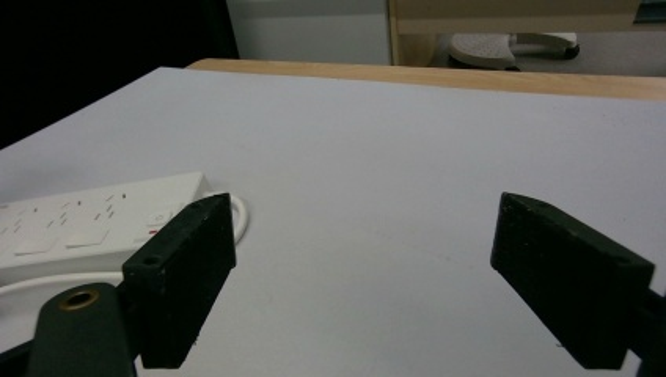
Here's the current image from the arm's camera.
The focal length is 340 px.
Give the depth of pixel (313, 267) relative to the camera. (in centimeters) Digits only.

23.3

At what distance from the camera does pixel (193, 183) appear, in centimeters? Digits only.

29.5

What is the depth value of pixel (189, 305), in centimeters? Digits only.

7.3

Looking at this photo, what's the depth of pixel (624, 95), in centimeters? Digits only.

35.4

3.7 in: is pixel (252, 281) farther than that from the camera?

Yes.

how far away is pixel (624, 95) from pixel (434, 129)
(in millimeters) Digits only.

209

